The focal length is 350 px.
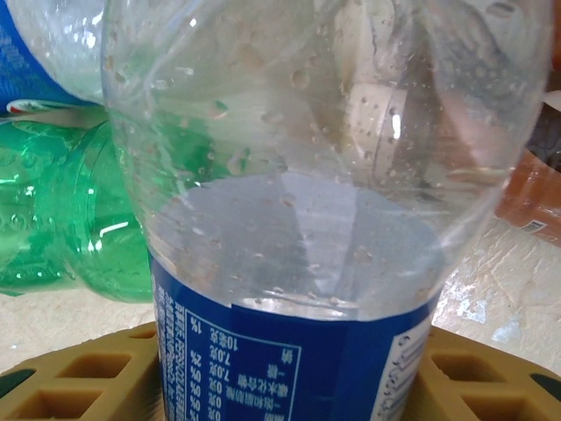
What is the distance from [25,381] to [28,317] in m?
0.143

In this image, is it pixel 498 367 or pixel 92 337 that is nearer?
pixel 498 367

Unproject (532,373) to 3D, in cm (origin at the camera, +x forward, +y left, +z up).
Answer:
(6.4, -4.7, -3.1)

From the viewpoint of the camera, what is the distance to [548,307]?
0.134 metres

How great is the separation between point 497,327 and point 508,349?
11 millimetres

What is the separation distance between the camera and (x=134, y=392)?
63mm

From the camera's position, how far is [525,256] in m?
0.132

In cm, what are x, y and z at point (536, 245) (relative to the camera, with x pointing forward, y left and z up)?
(13.1, -9.9, -1.4)

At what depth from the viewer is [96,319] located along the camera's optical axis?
16.8cm

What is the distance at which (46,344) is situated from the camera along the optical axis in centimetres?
17.5

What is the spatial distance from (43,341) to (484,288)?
0.686 feet

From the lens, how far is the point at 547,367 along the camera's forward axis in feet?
0.451

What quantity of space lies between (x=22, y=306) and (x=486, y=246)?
218mm

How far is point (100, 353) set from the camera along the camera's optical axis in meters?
0.072

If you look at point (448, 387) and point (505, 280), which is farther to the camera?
point (505, 280)

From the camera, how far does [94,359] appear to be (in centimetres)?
7.2

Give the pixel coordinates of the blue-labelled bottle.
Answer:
(289,264)

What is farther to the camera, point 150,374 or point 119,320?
point 119,320
